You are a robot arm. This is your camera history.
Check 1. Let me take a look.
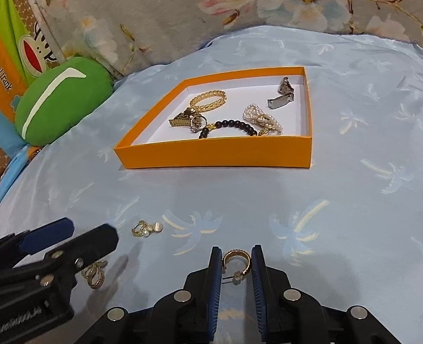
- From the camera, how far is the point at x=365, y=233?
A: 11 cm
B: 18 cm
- A
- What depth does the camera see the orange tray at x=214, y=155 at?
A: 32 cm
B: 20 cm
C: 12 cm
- B
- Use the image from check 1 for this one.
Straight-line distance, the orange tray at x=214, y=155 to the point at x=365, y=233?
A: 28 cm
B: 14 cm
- B
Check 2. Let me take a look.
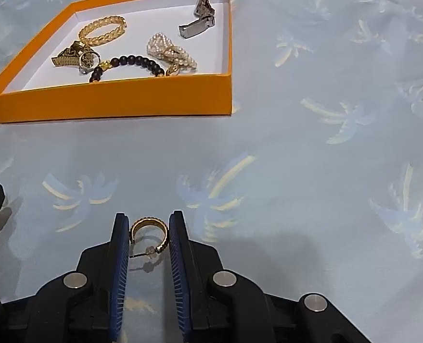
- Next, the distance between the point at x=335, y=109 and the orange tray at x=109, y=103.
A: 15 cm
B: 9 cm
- A
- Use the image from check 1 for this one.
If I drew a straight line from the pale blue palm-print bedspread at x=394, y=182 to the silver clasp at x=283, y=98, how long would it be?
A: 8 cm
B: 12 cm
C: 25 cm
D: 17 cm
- D
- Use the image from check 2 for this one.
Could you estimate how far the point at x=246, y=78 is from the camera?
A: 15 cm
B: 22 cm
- B
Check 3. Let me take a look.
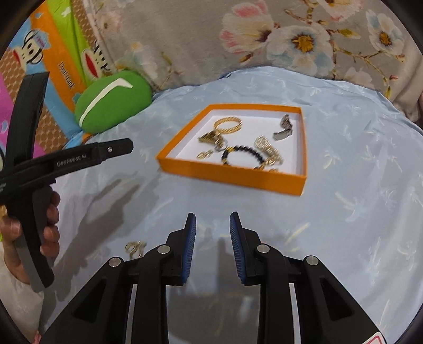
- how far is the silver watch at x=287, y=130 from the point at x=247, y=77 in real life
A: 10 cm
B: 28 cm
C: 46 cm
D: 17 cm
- B
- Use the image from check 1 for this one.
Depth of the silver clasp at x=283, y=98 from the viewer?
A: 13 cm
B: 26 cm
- B
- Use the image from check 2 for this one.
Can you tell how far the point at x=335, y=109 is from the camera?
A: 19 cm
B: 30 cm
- A
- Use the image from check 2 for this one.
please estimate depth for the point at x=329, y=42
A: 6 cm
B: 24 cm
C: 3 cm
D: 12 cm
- B
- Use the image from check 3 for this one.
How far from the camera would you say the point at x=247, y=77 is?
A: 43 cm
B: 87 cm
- A
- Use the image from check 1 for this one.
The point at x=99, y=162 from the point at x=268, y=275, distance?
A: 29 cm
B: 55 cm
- A
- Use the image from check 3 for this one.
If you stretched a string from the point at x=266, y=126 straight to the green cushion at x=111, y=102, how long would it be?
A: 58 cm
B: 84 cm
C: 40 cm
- A
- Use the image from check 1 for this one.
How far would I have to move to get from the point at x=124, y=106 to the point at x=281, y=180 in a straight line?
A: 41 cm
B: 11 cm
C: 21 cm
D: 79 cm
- A
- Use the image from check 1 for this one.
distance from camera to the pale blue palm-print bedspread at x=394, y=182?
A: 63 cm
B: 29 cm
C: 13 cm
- C
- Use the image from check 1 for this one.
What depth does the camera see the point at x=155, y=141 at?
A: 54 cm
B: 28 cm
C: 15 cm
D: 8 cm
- B
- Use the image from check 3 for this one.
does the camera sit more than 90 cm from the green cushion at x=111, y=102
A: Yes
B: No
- B
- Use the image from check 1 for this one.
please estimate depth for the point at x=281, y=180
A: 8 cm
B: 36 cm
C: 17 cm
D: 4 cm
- C
